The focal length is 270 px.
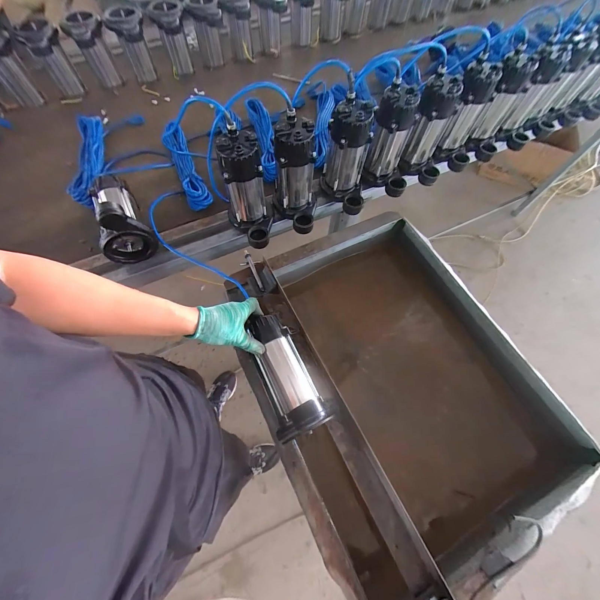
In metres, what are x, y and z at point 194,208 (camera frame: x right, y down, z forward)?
(-0.306, -0.264, 0.783)

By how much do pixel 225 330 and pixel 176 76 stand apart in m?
1.22

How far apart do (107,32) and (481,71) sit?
4.136 feet

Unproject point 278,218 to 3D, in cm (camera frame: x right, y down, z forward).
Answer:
(-6.1, -23.2, 77.5)

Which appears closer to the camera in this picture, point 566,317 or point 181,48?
point 181,48

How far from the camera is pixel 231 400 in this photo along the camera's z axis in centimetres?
136.2

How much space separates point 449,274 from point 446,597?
650mm

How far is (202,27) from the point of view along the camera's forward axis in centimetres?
103.5

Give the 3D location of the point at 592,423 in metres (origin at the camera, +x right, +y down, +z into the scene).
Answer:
(1.468, 0.618, 1.359)

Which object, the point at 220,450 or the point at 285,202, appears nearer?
the point at 220,450

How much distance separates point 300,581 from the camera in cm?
104.3

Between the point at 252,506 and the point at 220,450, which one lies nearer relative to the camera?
the point at 220,450

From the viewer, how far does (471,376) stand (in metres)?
0.76

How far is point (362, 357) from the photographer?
81.9 centimetres

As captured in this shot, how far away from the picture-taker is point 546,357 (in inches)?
58.56

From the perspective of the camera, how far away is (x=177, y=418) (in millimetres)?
385

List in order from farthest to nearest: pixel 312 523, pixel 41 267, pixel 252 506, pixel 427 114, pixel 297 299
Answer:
pixel 252 506
pixel 297 299
pixel 427 114
pixel 312 523
pixel 41 267

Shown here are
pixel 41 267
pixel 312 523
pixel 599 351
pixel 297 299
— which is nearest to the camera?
pixel 41 267

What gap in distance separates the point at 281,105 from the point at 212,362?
1.19 meters

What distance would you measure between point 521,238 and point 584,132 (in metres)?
0.78

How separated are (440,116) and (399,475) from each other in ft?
3.08

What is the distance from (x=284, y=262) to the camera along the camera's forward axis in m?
0.72

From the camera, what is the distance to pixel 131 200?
769 millimetres
